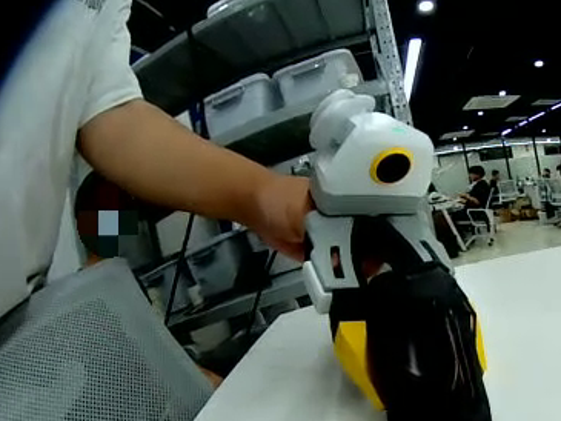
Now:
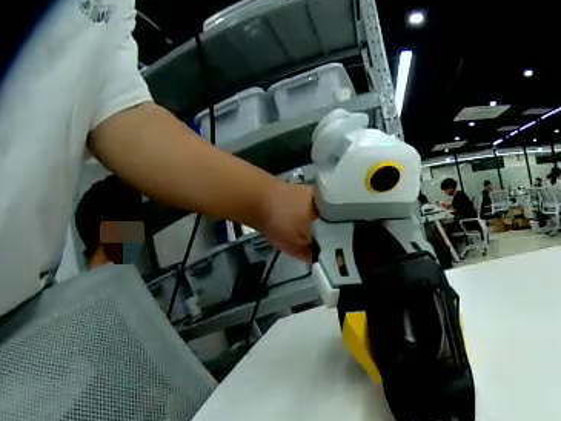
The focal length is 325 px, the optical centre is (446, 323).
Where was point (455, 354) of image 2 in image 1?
[470, 384]
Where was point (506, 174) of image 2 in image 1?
[514, 164]
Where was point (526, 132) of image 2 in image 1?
[535, 123]
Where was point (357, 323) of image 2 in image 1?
[353, 334]
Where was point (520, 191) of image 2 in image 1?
[528, 181]
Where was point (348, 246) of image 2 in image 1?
[345, 243]
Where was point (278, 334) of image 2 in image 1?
[278, 333]
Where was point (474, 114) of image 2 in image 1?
[483, 103]
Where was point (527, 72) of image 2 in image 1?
[538, 63]
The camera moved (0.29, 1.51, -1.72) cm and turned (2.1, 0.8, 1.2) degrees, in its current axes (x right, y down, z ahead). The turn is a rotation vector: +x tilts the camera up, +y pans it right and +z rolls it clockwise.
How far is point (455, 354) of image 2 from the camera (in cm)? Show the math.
In image 1: (470, 384)
Lens distortion: small
With the camera's turn undone = (470, 384) rotated by (-2.1, -0.8, -1.2) degrees = (467, 396)
Parallax in y = 396 - 354 = 42 px
Pixels from centre = 396 - 323 = 73 px
Depth = (focal length × move down - pixels from centre × move ahead) / parallax = (325 × 1.51 - 73 × (-1.72)) / 42 = (490.75 - (-125.56)) / 42 = 616.31 / 42 = 14.7 cm
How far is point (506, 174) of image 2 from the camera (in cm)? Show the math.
In image 1: (514, 164)
Lens distortion: too large to triangulate
Depth by eye ≈ 533.0 cm
